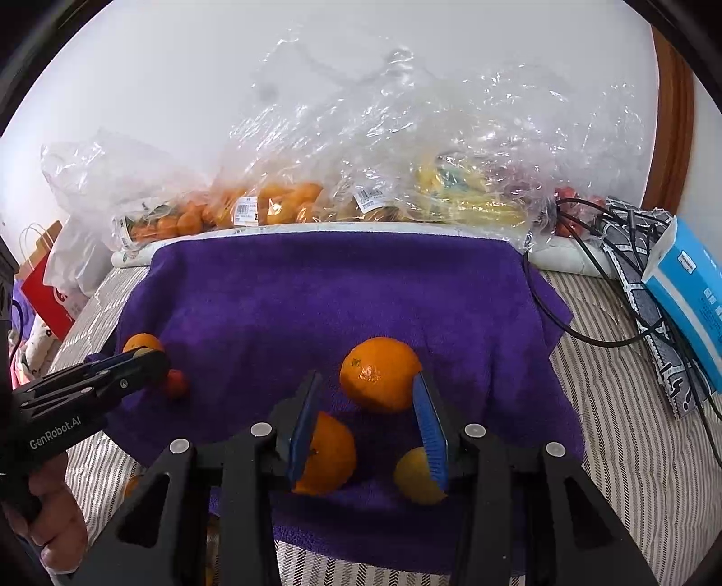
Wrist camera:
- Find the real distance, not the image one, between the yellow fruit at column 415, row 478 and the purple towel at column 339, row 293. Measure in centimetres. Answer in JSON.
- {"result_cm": 14.8}
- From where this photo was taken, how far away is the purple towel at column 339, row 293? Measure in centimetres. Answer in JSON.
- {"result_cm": 21.7}
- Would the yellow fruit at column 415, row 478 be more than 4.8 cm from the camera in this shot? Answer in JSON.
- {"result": true}
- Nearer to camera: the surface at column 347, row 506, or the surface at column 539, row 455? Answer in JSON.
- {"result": "surface at column 539, row 455"}
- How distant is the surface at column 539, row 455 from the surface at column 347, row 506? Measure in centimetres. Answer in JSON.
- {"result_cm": 9.5}
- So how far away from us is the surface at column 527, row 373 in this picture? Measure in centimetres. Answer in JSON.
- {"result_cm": 12.6}
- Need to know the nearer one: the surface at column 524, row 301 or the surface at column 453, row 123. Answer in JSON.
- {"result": "surface at column 524, row 301"}
